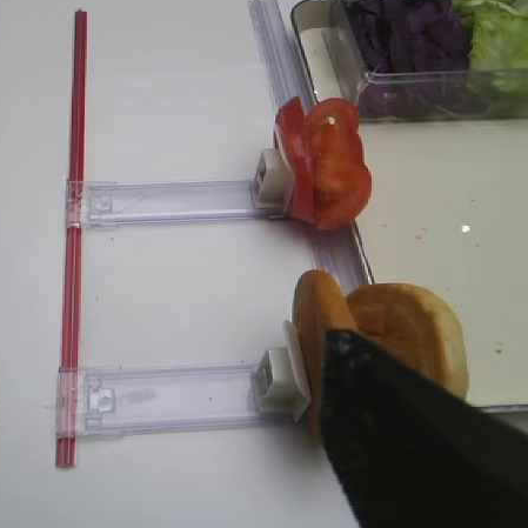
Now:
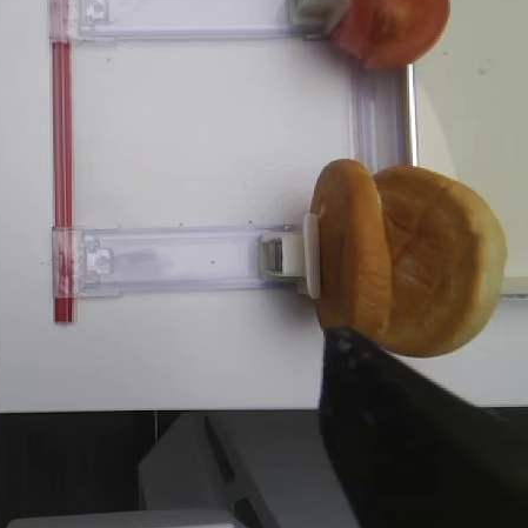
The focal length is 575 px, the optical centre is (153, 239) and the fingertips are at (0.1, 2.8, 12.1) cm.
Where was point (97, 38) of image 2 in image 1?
[103, 222]
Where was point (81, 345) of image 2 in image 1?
[81, 489]
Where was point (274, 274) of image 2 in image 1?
[267, 394]
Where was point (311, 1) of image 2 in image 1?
[267, 187]
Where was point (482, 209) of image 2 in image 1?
[429, 295]
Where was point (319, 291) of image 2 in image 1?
[308, 390]
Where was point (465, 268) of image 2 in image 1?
[430, 346]
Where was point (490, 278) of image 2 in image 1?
[453, 347]
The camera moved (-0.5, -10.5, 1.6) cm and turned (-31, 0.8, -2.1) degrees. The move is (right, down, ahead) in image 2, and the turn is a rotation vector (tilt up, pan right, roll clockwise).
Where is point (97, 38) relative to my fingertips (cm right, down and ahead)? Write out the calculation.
Match in image 1: (103, 222)
Lens distortion: small
With the camera's turn undone = (103, 222) rotated by (31, -0.8, 2.1) degrees = (92, -133)
Parallax in y = -133 - 38 = -171 px
Pixels from centre = -133 - 239 = -372 px
Depth = (focal length * move down - pixels from centre * move ahead) / parallax = (575 * (-10.5) - (-372) * 1.6) / (-171) = (-6037.5 - (-595.2)) / (-171) = -5442.3 / (-171) = 31.8 cm
Right of the camera = (x - centre x) * depth / focal length = (97 - 153) * 31.8 / 575 = -3.1 cm
Down from the camera = (y - centre y) * depth / focal length = (38 - 239) * 31.8 / 575 = -11.1 cm
From the fingertips = (right, down, depth) - fingertips = (-3.1, -11.1, 31.8) - (0.1, 2.8, 12.1) = (-3.2, -13.9, 19.7) cm
Would the fingertips close on that exact spot? no
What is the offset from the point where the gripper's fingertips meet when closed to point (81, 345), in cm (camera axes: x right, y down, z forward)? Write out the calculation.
Match in image 1: (81, 489)
Lens distortion: small
With the camera's turn undone = (81, 489) rotated by (31, -0.8, 2.1) degrees = (75, 161)
Parallax in y = 161 - 345 = -184 px
Pixels from centre = 161 - 239 = -78 px
Depth = (focal length * move down - pixels from centre * move ahead) / parallax = (575 * (-10.5) - (-78) * 1.6) / (-184) = (-6037.5 - (-124.8)) / (-184) = -5912.7 / (-184) = 32.1 cm
Right of the camera = (x - centre x) * depth / focal length = (81 - 153) * 32.1 / 575 = -4.0 cm
Down from the camera = (y - centre y) * depth / focal length = (345 - 239) * 32.1 / 575 = 5.9 cm
From the fingertips = (right, down, depth) - fingertips = (-4.0, 5.9, 32.1) - (0.1, 2.8, 12.1) = (-4.1, 3.1, 20.0) cm
Would the fingertips close on that exact spot? no
